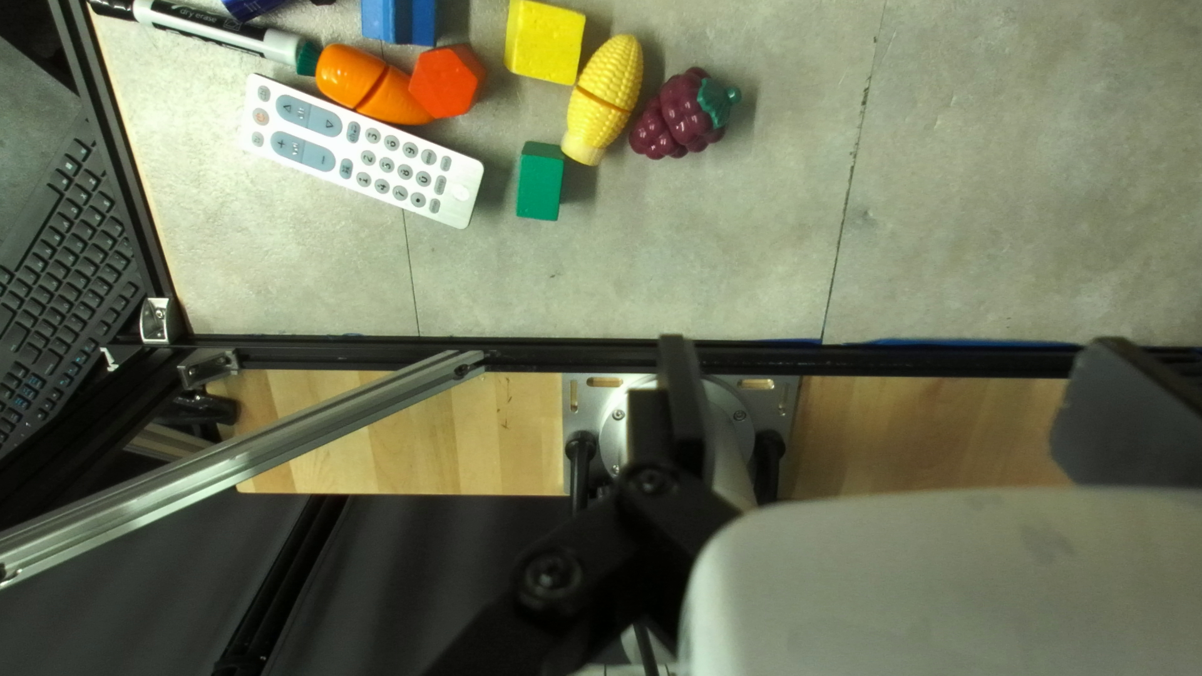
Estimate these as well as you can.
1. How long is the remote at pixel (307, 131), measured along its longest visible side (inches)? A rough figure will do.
6 in
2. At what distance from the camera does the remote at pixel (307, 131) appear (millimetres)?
416 mm
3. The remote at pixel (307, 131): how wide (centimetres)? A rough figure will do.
5 cm
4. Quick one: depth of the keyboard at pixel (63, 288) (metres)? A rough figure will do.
0.63 m
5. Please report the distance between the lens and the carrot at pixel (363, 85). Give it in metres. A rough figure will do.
0.40 m
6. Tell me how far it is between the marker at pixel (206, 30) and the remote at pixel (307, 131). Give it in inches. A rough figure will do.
3 in
